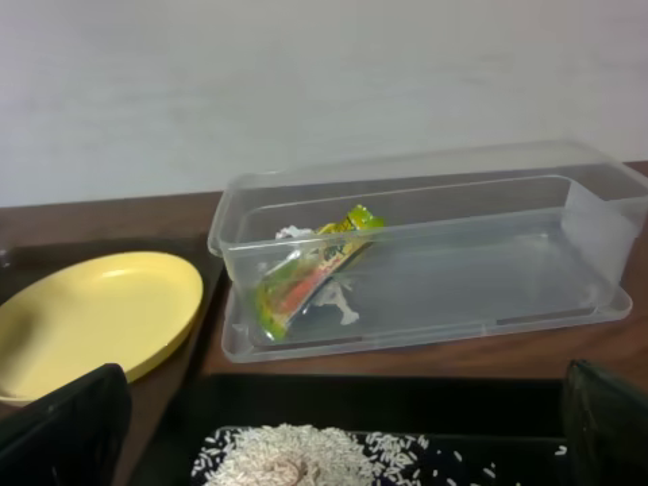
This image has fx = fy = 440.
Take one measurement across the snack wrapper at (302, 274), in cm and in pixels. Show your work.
Physical span ≈ 13.1 cm
Edge pixels: (259, 322), (364, 208)
Span in the image = √((364 − 259)² + (322 − 208)²) = 155 px
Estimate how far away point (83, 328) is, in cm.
37.9
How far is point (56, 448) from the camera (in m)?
0.075
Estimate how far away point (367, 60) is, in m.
0.533
